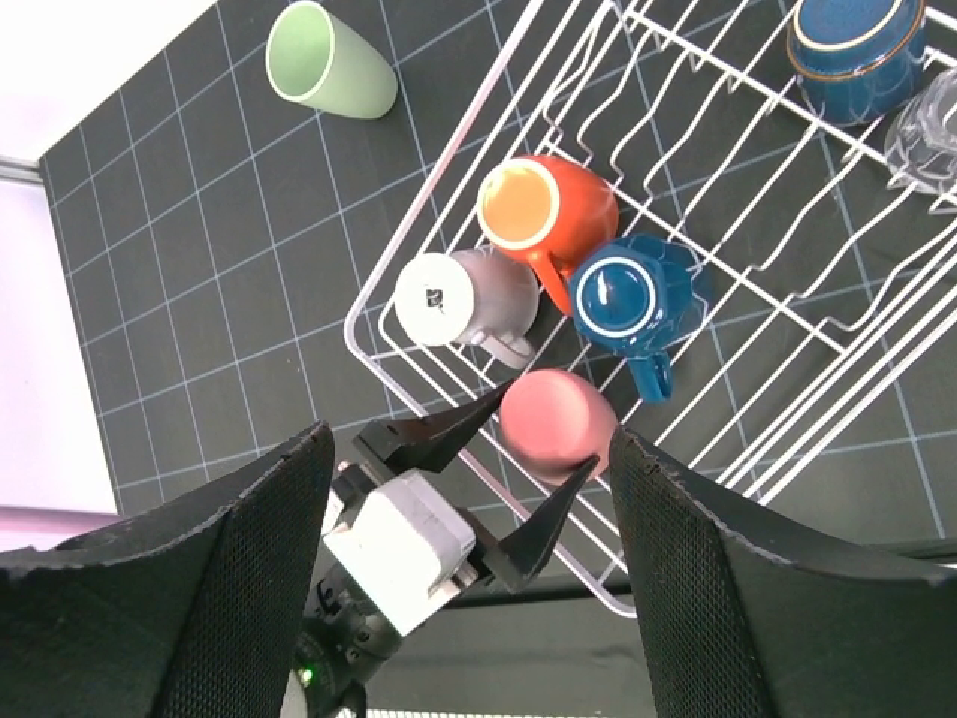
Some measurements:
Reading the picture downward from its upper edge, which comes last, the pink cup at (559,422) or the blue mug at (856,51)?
the pink cup
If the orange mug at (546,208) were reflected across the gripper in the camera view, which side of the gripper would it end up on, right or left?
left
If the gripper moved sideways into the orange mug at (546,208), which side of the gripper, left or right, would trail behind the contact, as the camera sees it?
left
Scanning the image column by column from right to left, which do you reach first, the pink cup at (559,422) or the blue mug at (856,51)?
the blue mug
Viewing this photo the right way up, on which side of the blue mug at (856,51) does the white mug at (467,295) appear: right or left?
left
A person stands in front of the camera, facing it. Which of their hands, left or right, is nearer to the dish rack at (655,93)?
left
